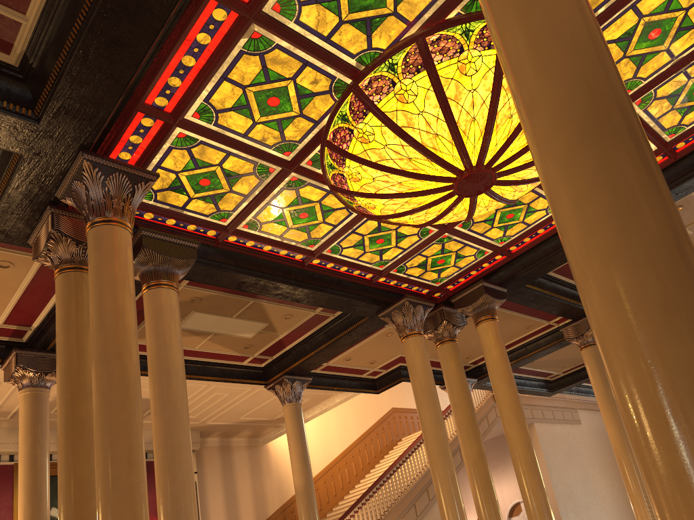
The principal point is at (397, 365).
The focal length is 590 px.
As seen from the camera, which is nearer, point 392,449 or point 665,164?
point 665,164

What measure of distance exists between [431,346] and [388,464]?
7151 mm

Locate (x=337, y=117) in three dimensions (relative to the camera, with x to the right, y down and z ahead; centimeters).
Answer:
(-55, -228, 542)

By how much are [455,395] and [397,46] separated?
5.43 metres

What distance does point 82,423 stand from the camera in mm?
5030

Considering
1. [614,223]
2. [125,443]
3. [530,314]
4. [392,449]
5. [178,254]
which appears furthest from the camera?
[392,449]

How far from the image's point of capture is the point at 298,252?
7.52 m

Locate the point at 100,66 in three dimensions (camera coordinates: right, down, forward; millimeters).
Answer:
(-2128, -2143, 4222)

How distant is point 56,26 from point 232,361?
6835 millimetres

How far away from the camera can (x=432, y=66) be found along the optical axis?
491cm

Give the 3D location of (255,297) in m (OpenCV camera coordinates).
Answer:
(-2.02, -0.98, 8.53)

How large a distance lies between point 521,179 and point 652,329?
5064 mm

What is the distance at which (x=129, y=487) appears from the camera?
14.0 ft

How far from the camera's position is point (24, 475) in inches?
294

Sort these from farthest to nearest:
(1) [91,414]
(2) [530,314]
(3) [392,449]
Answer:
1. (3) [392,449]
2. (2) [530,314]
3. (1) [91,414]

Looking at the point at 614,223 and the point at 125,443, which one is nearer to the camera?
the point at 614,223

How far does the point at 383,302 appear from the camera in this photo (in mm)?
9010

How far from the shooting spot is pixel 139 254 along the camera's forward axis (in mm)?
6030

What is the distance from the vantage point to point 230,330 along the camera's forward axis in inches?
367

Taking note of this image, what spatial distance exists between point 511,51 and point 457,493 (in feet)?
22.1

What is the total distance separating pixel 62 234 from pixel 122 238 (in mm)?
863

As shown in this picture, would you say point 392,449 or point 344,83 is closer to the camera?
point 344,83

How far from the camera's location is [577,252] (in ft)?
5.95
